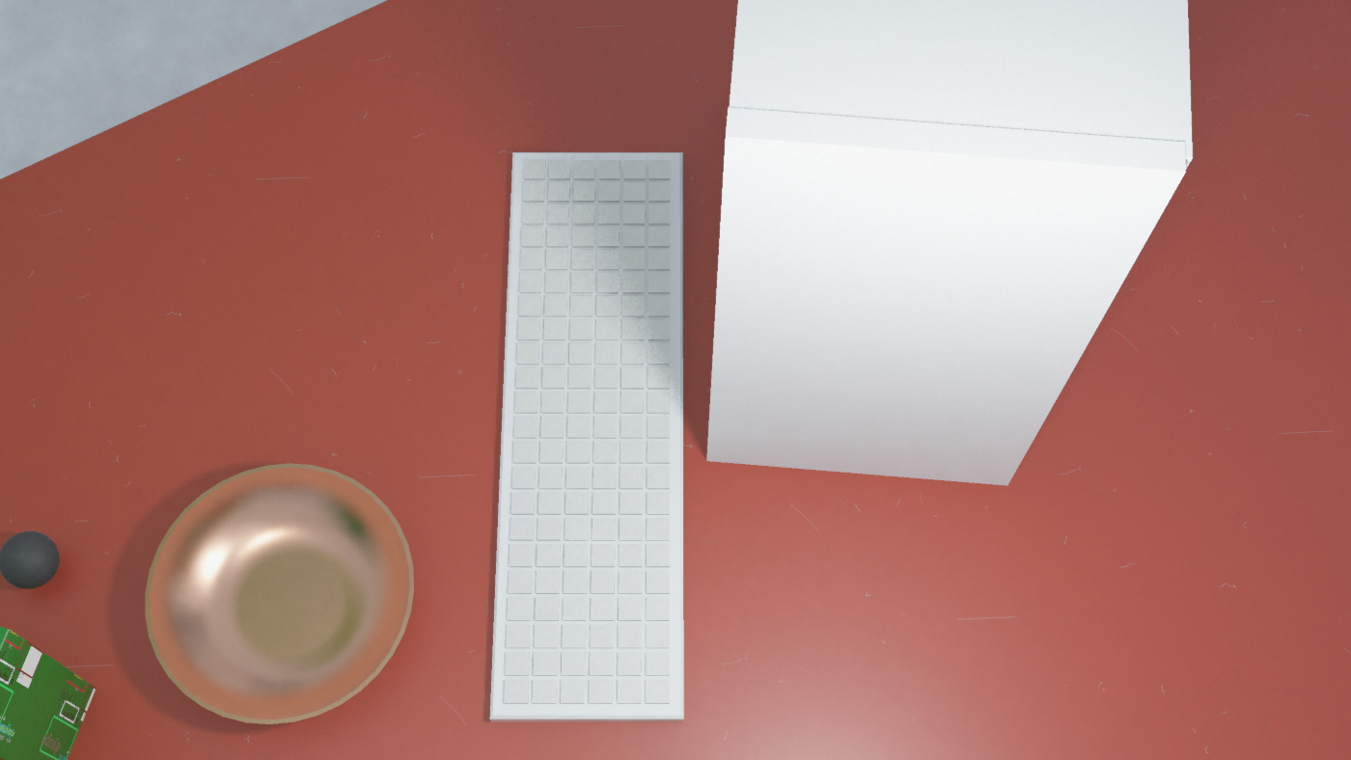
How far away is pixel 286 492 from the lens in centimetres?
120.5

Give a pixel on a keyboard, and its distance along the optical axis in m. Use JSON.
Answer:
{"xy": [592, 443], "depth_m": 1.228}

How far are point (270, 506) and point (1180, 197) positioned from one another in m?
0.718

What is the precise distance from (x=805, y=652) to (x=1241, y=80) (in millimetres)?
581

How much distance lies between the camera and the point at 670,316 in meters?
1.265

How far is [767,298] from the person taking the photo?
0.974 metres

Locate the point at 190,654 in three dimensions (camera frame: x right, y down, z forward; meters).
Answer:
(-0.328, 0.186, 1.164)

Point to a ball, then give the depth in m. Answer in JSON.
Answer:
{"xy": [29, 559], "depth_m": 1.169}

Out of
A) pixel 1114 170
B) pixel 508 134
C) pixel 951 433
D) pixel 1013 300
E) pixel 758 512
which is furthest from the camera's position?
pixel 508 134

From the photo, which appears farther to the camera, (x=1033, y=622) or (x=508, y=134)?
(x=508, y=134)

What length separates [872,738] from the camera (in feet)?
3.816

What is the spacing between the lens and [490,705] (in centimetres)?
115.9

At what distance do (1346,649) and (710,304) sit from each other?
1.669ft

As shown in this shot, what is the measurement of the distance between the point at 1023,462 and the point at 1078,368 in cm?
8.6

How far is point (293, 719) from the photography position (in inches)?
44.36

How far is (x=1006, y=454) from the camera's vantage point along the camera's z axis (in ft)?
3.850

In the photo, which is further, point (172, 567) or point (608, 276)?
point (608, 276)

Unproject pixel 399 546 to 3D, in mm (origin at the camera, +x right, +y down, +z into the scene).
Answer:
(-189, 114, 1179)

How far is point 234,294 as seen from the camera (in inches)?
50.64
